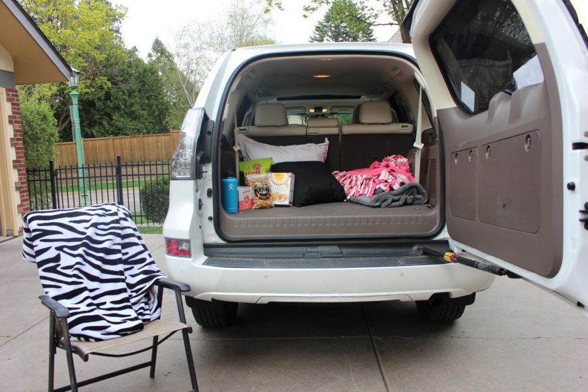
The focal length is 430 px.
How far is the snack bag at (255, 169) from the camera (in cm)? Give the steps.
Opposite edges: (239, 164), (271, 164)
Physical size ~ 29.6 cm
Apparent size = 271 - 239 = 32 px
Distance = focal length * physical size / apparent size = 430 * 29.6 / 32 = 397.8 cm
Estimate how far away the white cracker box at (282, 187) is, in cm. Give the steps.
Opposite edges: (282, 172), (282, 205)
Physical size ~ 27.2 cm
Apparent size = 205 - 172 = 33 px
Distance = focal length * physical size / apparent size = 430 * 27.2 / 33 = 354.4 cm
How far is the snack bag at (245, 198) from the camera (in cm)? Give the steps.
Opposite edges: (244, 186), (245, 210)
Physical size ~ 18.5 cm
Apparent size = sqrt((245 - 244)**2 + (210 - 186)**2) = 24 px
Distance = focal length * physical size / apparent size = 430 * 18.5 / 24 = 331.5 cm
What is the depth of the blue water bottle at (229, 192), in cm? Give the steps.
Opposite edges: (228, 176), (230, 213)
Physical size ~ 26.5 cm
Apparent size = sqrt((230 - 228)**2 + (213 - 176)**2) = 37 px
Distance = focal length * physical size / apparent size = 430 * 26.5 / 37 = 308.0 cm
